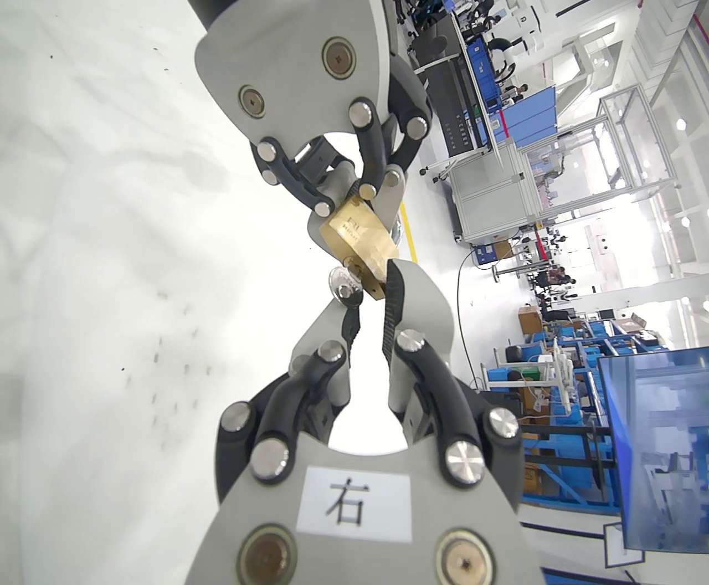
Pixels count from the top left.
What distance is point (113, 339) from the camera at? That's 7.1 inches.
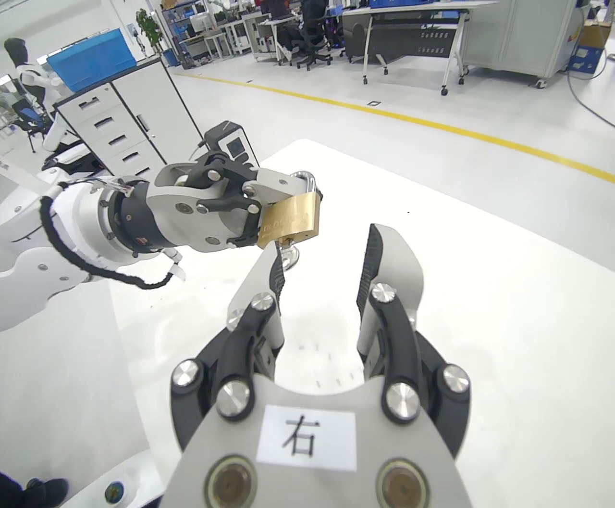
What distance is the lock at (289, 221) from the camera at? That's 6.9 inches.
